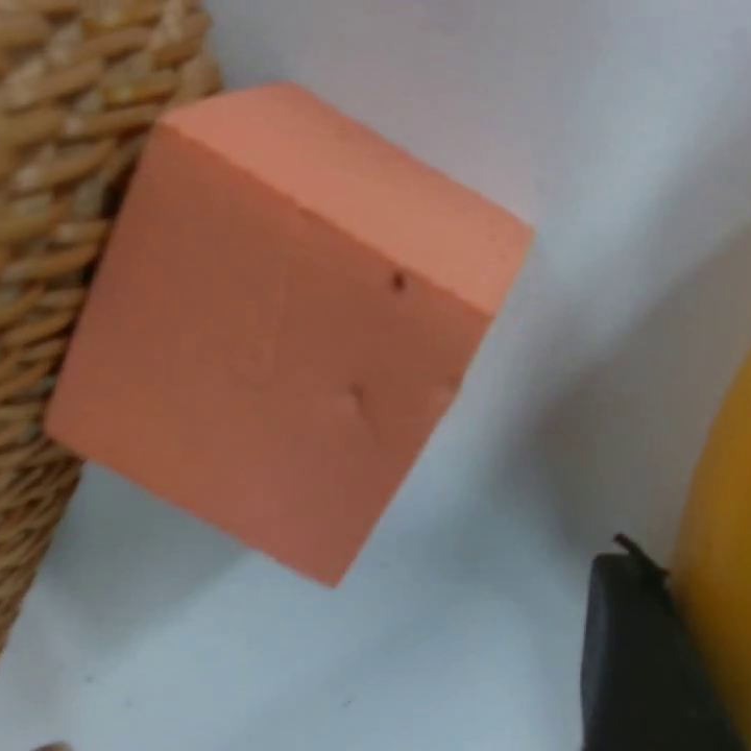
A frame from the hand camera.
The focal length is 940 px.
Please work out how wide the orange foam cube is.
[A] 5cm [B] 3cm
B
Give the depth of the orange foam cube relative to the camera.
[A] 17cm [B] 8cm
B
